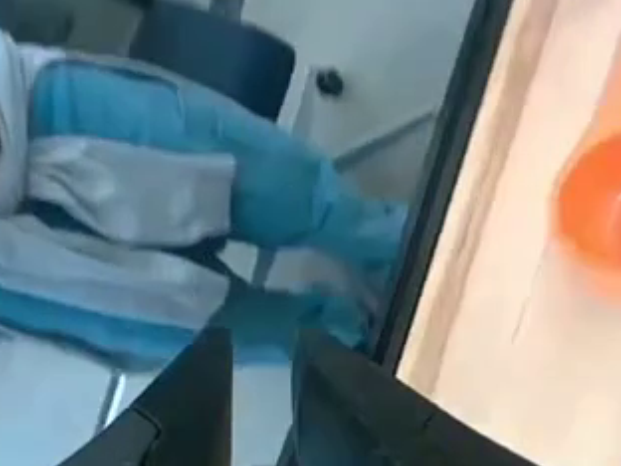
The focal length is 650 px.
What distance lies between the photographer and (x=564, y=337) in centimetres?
28.1

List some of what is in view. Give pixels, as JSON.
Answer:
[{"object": "person", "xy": [54, 182]}]

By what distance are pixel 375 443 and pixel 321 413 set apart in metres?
0.02

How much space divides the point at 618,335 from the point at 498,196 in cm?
8.1

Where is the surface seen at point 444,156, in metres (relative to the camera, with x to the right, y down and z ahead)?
(0.066, -0.039, 0.343)

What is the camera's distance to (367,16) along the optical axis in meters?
1.47

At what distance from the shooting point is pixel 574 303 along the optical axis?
28.2 centimetres

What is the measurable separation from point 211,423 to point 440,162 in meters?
0.29

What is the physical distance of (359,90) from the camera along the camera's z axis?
1.43 meters

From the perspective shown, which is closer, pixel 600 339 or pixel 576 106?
pixel 600 339

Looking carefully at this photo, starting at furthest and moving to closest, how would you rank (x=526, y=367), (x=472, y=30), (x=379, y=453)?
1. (x=472, y=30)
2. (x=526, y=367)
3. (x=379, y=453)

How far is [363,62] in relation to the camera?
1.44 meters

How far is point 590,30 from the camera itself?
30.8cm

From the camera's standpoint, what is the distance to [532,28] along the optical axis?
0.33 metres

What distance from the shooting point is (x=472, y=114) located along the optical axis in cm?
33.7

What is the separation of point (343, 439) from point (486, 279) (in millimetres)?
244

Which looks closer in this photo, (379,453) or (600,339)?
(379,453)

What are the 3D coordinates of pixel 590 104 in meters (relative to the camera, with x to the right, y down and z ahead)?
(0.117, -0.055, 0.299)
